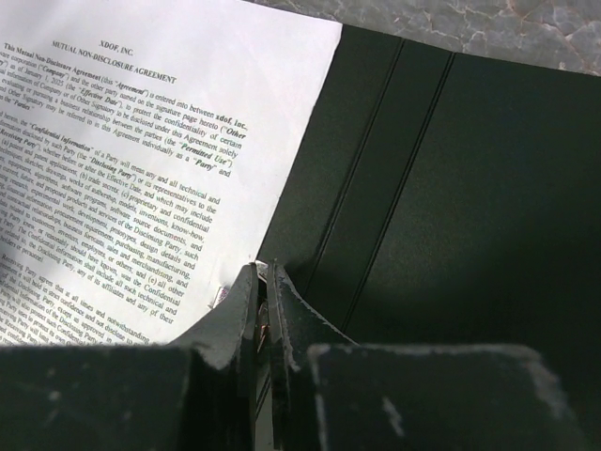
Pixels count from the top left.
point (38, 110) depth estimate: 7.8 in.
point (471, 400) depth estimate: 1.3 in.
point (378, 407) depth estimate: 1.2 in.
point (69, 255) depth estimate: 7.5 in.
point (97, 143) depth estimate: 7.5 in.
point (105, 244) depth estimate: 7.3 in.
